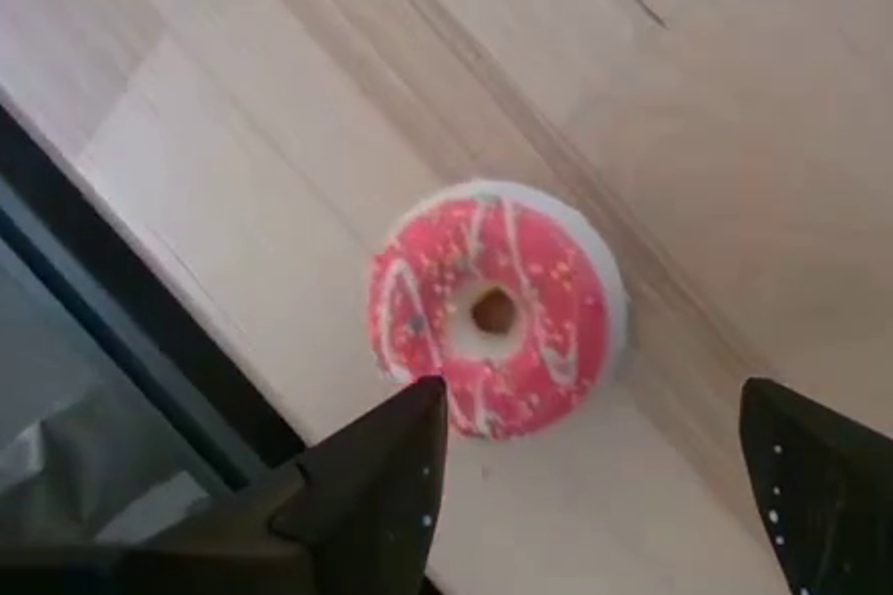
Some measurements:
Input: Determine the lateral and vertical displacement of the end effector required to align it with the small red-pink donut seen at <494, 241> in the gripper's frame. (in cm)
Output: left: 1.9 centimeters, then up: 2.6 centimeters
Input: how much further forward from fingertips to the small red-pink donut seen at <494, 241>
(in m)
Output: 0.008 meters
